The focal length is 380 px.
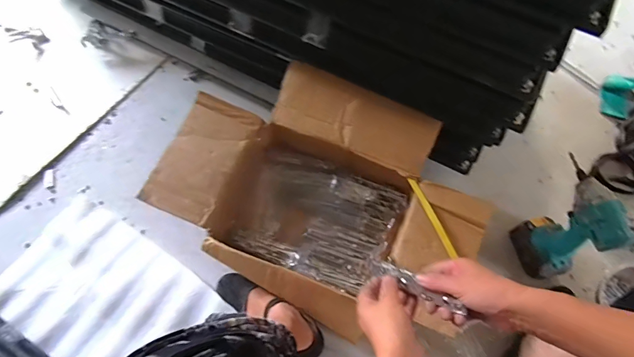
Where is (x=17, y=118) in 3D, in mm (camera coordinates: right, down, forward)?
(-774, -154, 991)

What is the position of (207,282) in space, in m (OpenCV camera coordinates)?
(-0.231, 0.220, 0.798)

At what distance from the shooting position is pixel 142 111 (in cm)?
102.1

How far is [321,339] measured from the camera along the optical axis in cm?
73.4

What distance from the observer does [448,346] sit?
0.761m

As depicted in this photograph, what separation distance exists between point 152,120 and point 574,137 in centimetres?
111.7

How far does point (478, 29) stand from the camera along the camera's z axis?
20.95 inches

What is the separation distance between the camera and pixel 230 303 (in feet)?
2.515

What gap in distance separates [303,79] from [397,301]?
547mm

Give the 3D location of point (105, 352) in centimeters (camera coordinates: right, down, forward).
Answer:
(-42.2, 34.9, 75.6)

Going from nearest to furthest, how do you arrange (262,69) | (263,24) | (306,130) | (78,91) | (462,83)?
(462,83) → (263,24) → (306,130) → (262,69) → (78,91)

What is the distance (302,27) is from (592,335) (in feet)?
2.006

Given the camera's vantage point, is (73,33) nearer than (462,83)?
No

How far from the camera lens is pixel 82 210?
2.927 feet

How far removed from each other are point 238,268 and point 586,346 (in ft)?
1.834

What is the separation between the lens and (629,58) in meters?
1.147

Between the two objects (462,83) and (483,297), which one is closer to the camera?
(483,297)

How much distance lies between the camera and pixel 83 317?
0.791m

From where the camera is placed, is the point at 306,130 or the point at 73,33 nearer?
the point at 306,130

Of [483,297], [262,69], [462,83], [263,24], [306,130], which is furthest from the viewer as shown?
[262,69]

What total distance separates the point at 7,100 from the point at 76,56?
0.687 ft

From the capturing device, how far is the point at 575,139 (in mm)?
998

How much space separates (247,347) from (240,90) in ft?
2.439
